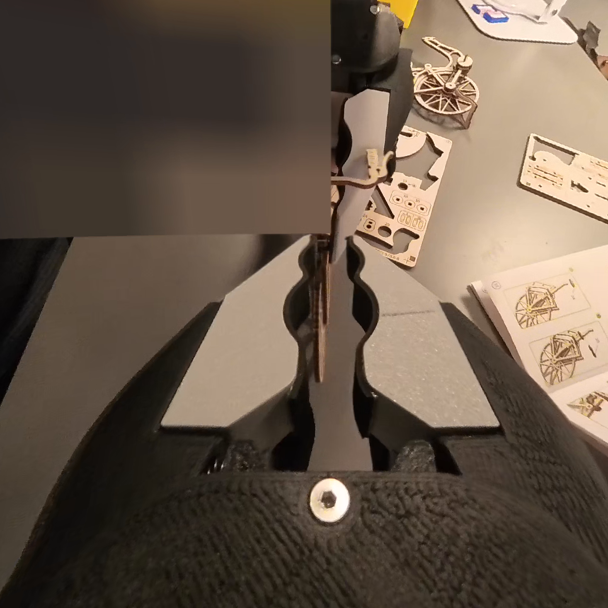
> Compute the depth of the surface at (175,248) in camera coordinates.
0.249 meters.
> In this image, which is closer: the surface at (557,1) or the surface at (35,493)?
The surface at (35,493).
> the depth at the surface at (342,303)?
0.237 meters.
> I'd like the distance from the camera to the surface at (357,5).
0.176 meters.
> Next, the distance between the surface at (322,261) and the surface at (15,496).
0.187 meters.
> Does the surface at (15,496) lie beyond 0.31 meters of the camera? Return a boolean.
False
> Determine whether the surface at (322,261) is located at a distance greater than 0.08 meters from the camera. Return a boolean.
True
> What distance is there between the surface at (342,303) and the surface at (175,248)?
0.127 meters.
